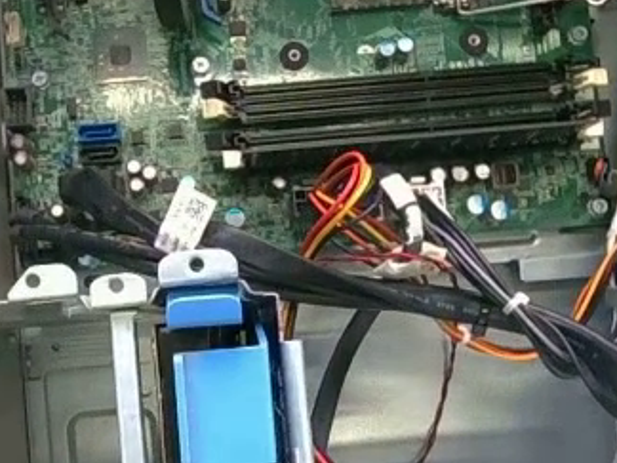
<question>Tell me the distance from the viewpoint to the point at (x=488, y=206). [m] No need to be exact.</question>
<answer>It's about 0.32 m away.</answer>
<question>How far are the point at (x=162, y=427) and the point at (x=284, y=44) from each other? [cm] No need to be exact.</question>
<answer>It comes to 20 cm.</answer>
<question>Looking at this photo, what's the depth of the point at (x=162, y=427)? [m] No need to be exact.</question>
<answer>It's 0.17 m away.</answer>
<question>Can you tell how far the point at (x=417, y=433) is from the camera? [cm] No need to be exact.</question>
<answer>Around 32 cm.</answer>
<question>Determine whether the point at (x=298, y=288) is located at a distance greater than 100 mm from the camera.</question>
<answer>Yep.</answer>
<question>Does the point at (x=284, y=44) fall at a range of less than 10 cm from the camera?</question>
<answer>Nope.</answer>
